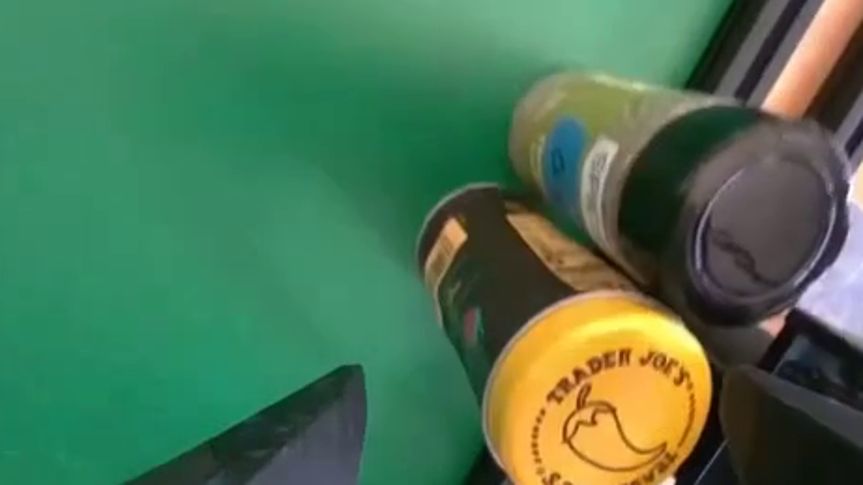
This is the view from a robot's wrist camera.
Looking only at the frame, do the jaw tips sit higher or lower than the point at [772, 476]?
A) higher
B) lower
A
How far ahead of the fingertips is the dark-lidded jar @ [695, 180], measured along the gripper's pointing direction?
22 mm.
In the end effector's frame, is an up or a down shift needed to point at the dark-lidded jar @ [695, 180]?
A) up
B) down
A
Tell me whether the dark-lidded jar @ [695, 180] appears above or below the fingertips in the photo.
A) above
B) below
A
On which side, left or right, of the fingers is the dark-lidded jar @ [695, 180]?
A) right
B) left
A
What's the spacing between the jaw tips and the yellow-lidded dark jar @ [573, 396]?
5 mm.
